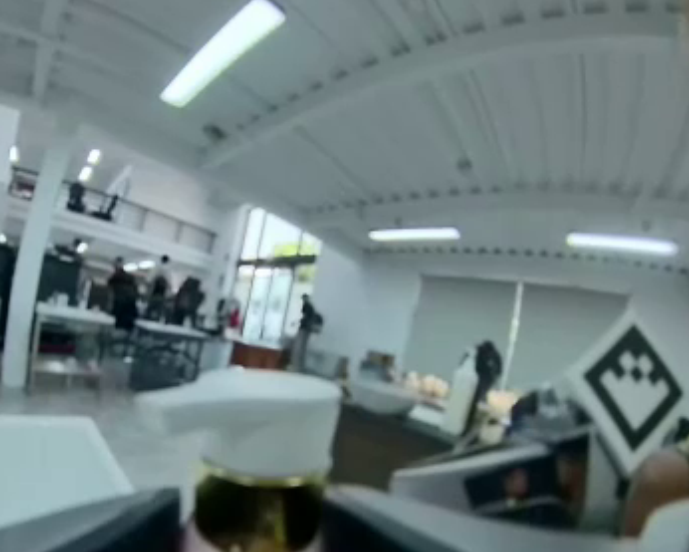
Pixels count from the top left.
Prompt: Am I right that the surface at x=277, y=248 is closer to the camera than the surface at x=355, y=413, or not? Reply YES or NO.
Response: NO.

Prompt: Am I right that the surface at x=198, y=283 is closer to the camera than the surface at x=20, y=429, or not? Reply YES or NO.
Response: NO.

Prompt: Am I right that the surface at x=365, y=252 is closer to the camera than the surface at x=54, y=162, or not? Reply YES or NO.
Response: NO.

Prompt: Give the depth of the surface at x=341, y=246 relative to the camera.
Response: Roughly 5.72 m.

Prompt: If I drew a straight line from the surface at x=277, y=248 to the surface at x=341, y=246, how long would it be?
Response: Roughly 2.31 m.

